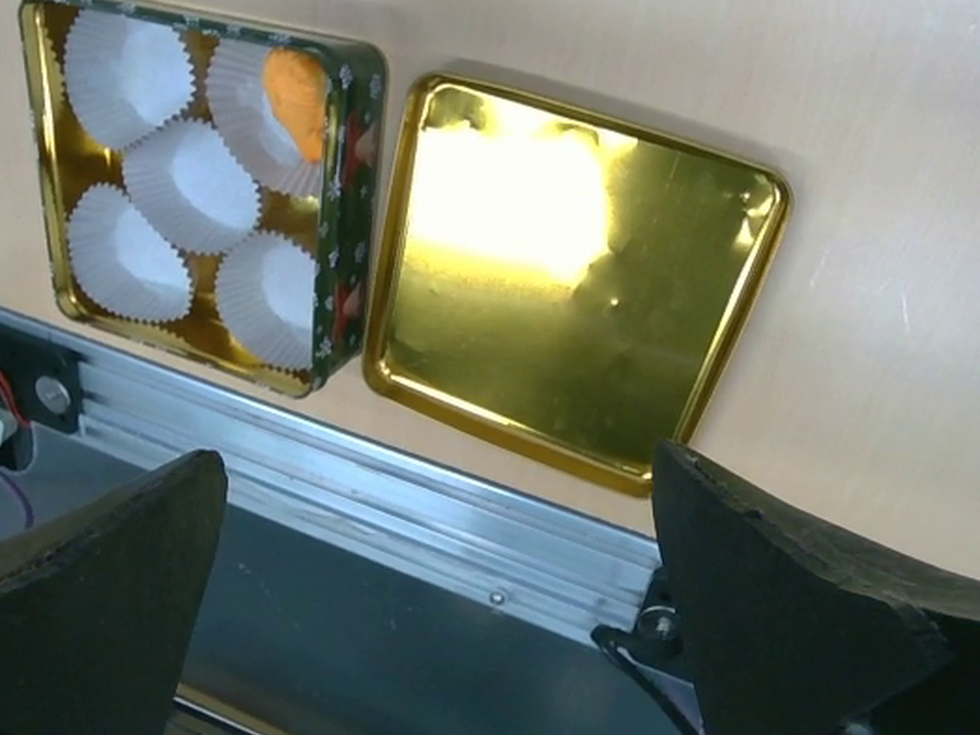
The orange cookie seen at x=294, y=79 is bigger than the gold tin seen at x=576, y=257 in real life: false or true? false
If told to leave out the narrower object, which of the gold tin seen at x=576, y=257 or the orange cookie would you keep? the gold tin
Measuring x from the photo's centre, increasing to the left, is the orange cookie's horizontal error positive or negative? positive
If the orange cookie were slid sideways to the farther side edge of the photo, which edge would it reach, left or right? right
